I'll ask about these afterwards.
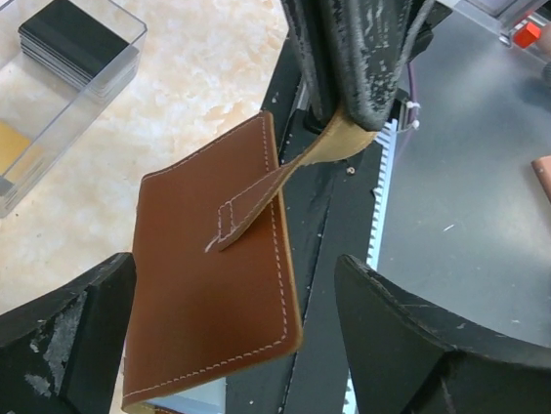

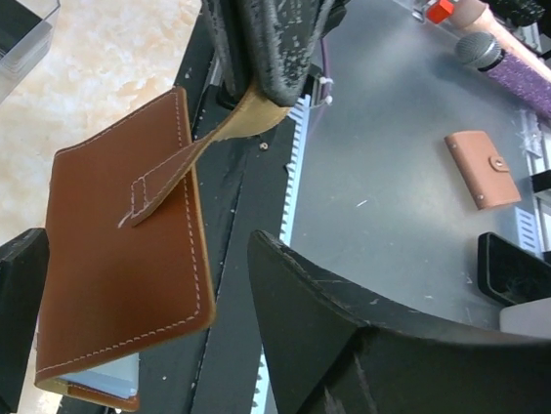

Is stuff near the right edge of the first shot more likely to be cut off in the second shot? No
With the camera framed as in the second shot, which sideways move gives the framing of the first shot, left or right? Left
